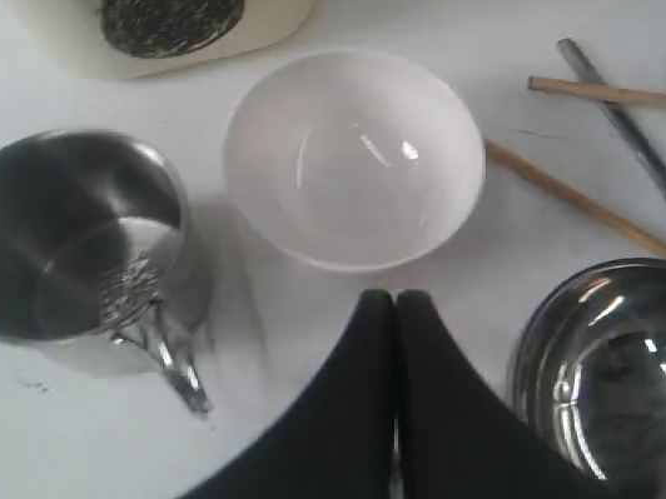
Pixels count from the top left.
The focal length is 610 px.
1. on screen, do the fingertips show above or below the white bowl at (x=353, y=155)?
The fingertips appear below the white bowl at (x=353, y=155) in the image.
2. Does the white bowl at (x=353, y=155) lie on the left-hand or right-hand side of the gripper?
Measured against the claw, the white bowl at (x=353, y=155) lies left.
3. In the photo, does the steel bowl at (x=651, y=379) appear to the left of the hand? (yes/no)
No
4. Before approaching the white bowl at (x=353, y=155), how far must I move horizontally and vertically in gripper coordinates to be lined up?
To center the white bowl at (x=353, y=155) on the tool axis, the gripper moves 1.9 cm left and 3.6 cm down.
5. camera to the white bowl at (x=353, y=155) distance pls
The white bowl at (x=353, y=155) appears at a camera distance of 33.0 cm.
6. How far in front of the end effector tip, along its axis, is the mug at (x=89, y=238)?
Along the gripper's pointing direction, the mug at (x=89, y=238) lies ahead of the fingertips by 15.6 cm.
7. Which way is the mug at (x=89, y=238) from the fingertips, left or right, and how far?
To line the gripper up with the mug at (x=89, y=238), it needs to move 13.8 cm left.
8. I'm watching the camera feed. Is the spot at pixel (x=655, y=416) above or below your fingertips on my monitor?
In the camera image, the spot at pixel (x=655, y=416) is below the fingertips.
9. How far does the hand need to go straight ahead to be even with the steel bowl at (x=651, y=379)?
Along where the gripper points, the separation between its tips and the steel bowl at (x=651, y=379) is 9.7 cm.
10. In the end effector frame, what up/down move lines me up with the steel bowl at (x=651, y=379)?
Measured in the wrist cam image, the steel bowl at (x=651, y=379)'s vertical distance from the end effector's aim line is 8.9 cm down.
